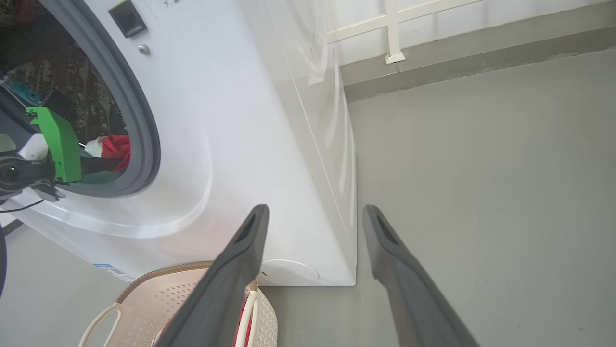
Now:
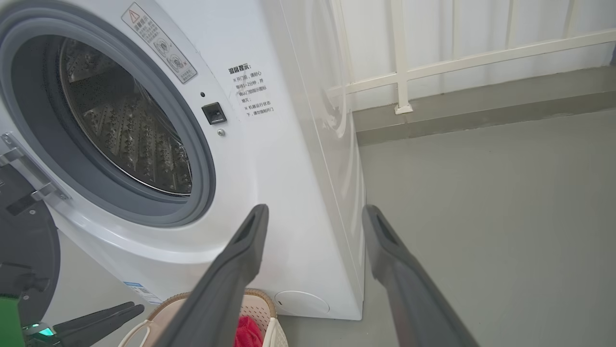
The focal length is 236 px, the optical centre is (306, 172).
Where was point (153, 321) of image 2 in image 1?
[123, 304]
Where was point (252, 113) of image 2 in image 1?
[171, 0]
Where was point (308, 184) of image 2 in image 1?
[272, 116]
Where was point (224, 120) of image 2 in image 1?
[143, 29]
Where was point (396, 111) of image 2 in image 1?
[387, 60]
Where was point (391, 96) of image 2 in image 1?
[381, 44]
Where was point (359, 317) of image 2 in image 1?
[352, 282]
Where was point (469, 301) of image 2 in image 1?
[474, 257]
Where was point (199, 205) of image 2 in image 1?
[145, 165]
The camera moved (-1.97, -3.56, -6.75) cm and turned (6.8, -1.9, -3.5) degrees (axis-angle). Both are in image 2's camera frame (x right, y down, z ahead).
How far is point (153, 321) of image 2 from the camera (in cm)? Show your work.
Match in image 1: (123, 304)
Lens distortion: too large to triangulate
Depth by eye ≈ 42.6 cm
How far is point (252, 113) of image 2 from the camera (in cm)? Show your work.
Match in image 1: (171, 0)
Lens distortion: too large to triangulate
Depth by eye ≈ 21.7 cm
